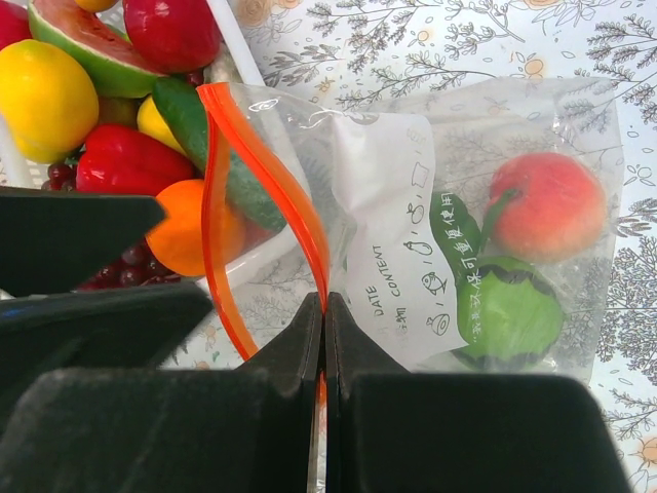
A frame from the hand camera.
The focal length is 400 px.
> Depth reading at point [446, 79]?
33.6 cm
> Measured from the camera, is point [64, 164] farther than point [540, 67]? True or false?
true
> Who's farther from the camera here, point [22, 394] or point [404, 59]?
point [404, 59]
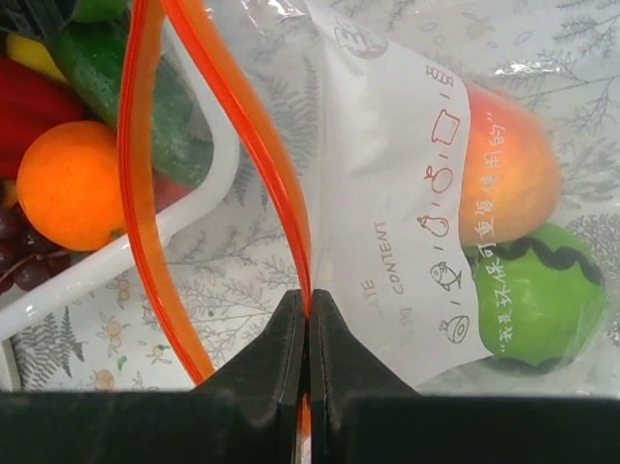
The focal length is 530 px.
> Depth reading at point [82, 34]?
29.2 cm
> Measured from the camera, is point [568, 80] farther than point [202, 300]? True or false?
false
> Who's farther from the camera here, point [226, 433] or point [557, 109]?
point [557, 109]
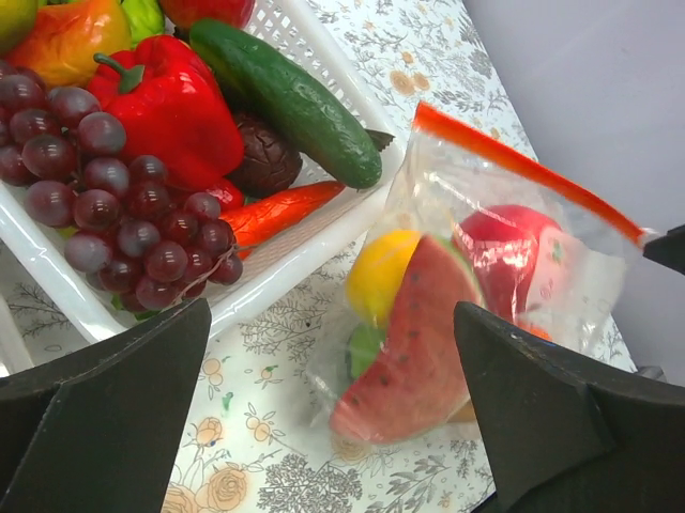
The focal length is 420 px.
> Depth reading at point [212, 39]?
28.8 cm
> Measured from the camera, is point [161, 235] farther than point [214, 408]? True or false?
false
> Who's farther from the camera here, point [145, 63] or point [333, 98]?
point [333, 98]
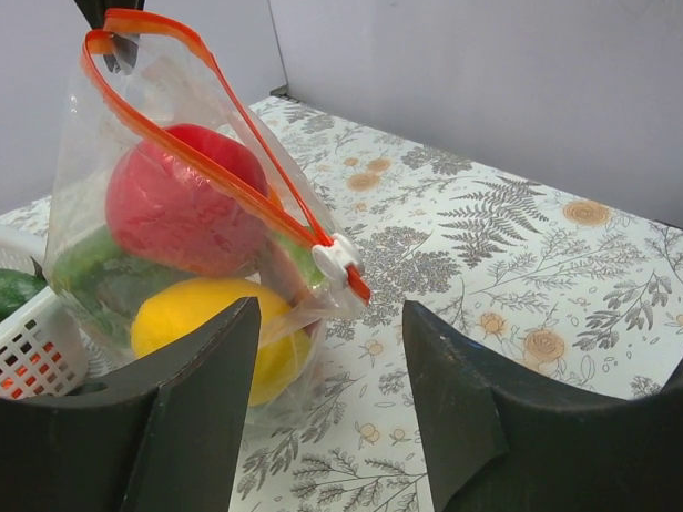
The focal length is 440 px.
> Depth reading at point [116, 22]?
22.4 cm
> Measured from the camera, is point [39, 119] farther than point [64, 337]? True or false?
true
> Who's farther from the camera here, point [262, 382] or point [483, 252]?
point [483, 252]
